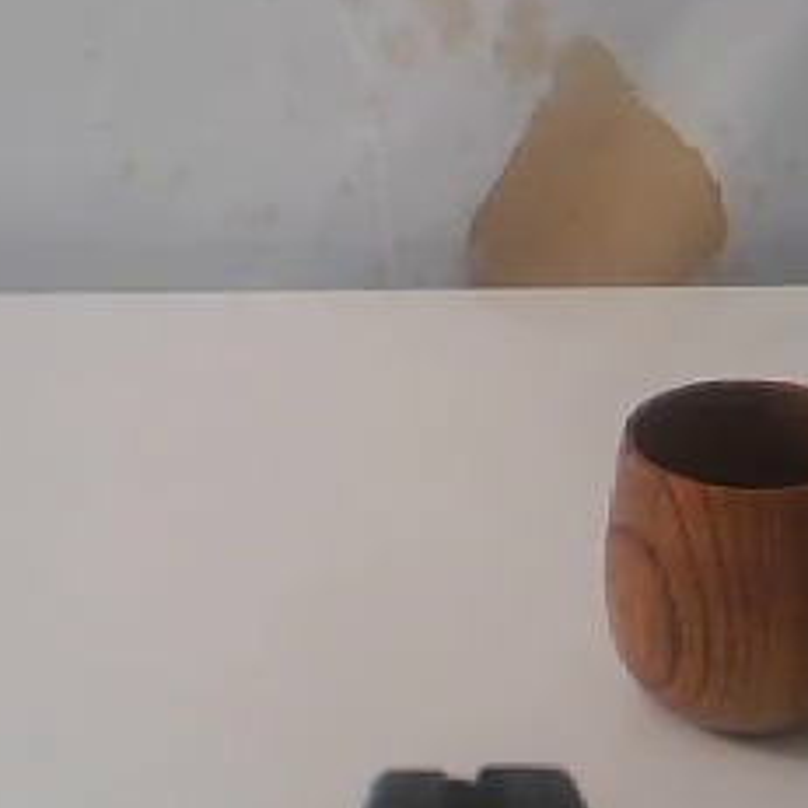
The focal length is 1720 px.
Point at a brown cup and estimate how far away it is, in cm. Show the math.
Position in the image: (746, 550)
Edge pixels: (748, 383), (748, 732)
Span in pixels = 732 − 383 = 349 px
Real span ≈ 9.0 cm
Depth = focal length × real span / span in pixels = 1720 × 9.0 / 349 = 44.4 cm
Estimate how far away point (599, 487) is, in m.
0.57
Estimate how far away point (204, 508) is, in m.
0.56
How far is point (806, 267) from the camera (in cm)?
74.8
